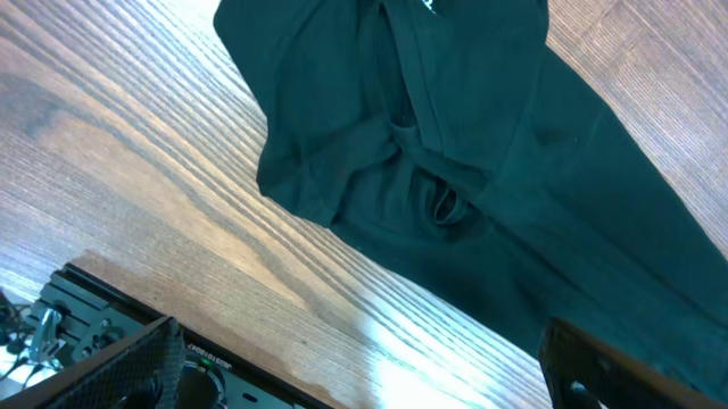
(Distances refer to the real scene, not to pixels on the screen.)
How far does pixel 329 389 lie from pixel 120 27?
0.374 meters

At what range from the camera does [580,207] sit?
324 mm

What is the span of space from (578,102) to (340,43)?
0.199 m

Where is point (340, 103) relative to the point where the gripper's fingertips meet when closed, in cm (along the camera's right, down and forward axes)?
(-1.7, -10.8, 17.7)

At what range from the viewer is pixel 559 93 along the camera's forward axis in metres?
0.297

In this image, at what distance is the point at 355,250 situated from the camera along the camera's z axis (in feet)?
1.109

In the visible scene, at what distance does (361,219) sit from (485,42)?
6.49 inches

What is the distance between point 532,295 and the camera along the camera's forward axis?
13.91 inches

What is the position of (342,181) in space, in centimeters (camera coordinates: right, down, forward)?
(-1.7, -1.8, 28.3)

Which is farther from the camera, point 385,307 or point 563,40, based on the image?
point 385,307

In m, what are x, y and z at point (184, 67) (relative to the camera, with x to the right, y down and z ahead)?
(-0.138, -0.105, 0.280)

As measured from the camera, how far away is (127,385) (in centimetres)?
7.7

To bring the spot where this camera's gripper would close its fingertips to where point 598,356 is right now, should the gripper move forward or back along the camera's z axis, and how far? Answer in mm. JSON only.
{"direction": "back", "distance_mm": 21}

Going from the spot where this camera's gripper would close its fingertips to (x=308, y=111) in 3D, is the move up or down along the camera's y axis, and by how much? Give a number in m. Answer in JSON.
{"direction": "up", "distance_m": 0.103}

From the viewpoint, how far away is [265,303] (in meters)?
0.350

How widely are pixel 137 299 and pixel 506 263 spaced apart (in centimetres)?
34.5

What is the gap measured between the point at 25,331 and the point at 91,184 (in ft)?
0.500

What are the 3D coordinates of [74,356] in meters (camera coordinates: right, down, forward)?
(-0.255, 0.133, 0.321)

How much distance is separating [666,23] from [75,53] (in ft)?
1.499

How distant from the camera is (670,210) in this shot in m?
0.335

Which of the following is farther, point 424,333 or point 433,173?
point 424,333

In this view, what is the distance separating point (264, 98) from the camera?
27.0 cm

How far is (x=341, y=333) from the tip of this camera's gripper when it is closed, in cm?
28.7

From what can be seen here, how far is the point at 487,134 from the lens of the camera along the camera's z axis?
0.911ft

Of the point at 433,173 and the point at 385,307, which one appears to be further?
the point at 385,307
